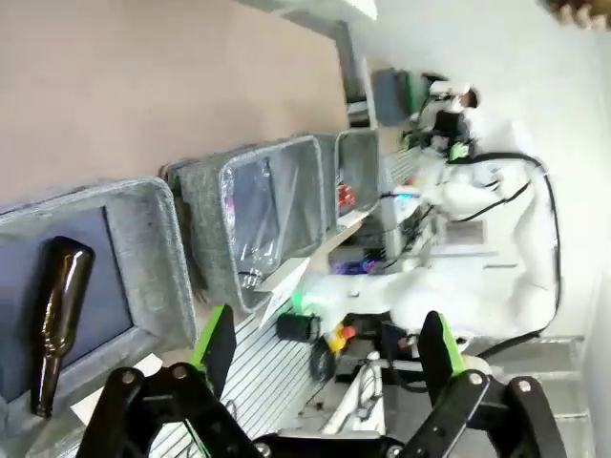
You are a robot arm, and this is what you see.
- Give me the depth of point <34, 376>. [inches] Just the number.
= 10.2
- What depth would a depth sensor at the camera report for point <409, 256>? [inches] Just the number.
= 85.3
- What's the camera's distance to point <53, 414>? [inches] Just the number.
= 10.2
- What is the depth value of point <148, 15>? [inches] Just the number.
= 16.1
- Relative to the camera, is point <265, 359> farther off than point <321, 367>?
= no
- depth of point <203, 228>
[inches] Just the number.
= 17.5
